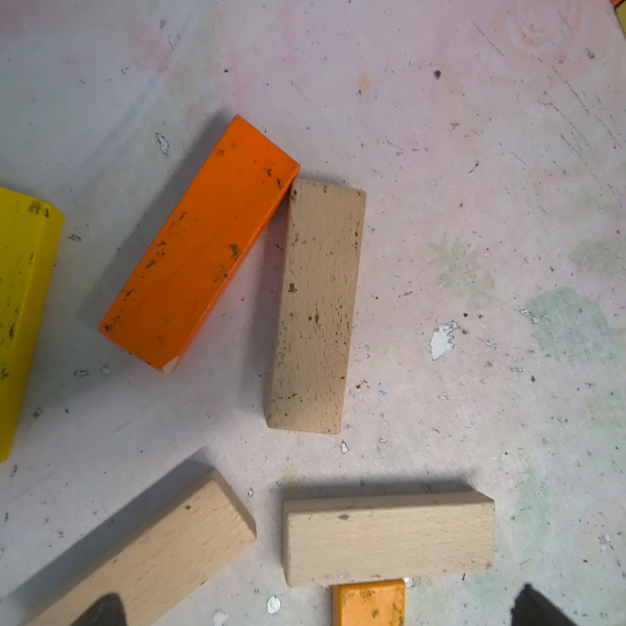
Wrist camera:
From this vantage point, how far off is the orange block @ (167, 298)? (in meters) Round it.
0.15 m
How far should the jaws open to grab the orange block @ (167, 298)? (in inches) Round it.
1 in
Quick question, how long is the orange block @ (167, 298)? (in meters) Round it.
0.09 m
